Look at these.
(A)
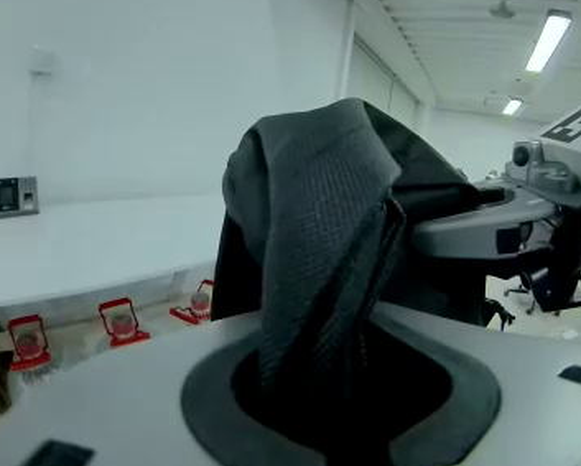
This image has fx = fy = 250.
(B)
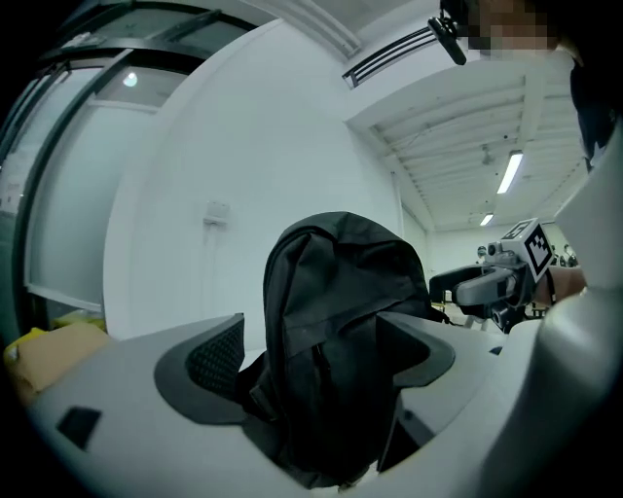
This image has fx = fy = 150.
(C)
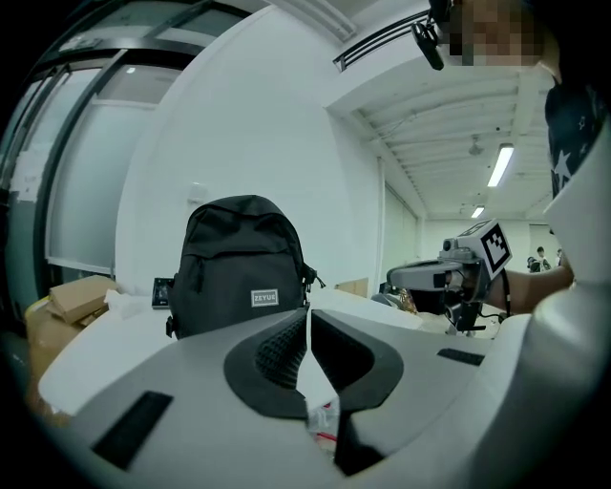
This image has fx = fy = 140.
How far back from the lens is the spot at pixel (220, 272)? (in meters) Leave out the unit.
0.24
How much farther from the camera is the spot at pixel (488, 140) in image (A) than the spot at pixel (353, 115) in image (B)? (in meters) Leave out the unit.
2.83
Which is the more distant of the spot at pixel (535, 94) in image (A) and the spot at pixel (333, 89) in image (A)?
spot at pixel (535, 94) in image (A)
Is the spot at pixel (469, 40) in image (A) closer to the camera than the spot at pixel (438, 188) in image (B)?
yes
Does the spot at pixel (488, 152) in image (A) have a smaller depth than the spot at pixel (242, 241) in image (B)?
no
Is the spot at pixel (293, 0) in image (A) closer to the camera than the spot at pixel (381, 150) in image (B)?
yes
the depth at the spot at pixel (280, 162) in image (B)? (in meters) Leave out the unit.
0.67
